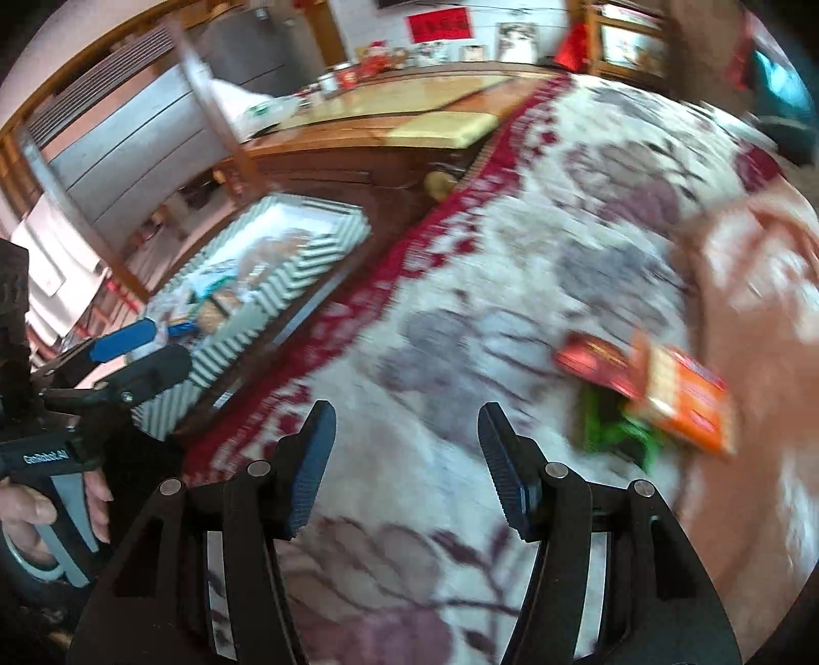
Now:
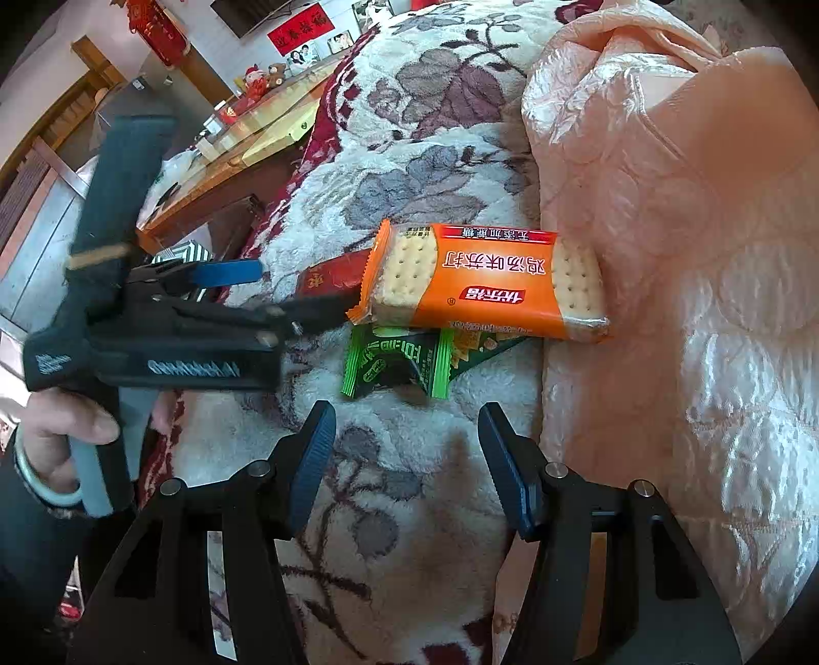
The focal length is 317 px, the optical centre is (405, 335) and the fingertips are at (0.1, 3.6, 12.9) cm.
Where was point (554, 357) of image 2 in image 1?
[698, 462]
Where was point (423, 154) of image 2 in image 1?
[623, 248]
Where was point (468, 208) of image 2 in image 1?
[657, 323]
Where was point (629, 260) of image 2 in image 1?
[755, 418]
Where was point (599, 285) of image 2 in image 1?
[737, 428]
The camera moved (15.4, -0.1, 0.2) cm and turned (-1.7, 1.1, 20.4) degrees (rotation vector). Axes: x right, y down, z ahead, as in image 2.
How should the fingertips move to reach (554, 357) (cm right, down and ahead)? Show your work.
In image 1: (698, 462)
Lens distortion: too large to triangulate
Depth ≈ 14.2 cm
Right of the camera ≈ 7.3 cm
Down from the camera ≈ 1.1 cm
From the fingertips = (right, down, depth) - fingertips = (7.3, 1.1, 14.2) - (0.1, 3.6, 12.9) = (7.2, -2.5, 1.3) cm
If I closed now, would that point be between the fingertips? no
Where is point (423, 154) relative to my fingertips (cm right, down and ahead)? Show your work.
In image 1: (623, 248)
Lens distortion: too large to triangulate
Depth ≈ 25.8 cm
Right of the camera ≈ 1.7 cm
Down from the camera ≈ -16.7 cm
From the fingertips = (right, down, depth) - fingertips = (1.7, -16.7, 25.8) - (0.1, 3.6, 12.9) = (1.6, -20.3, 12.9) cm
If I closed now, would that point be between the fingertips? no
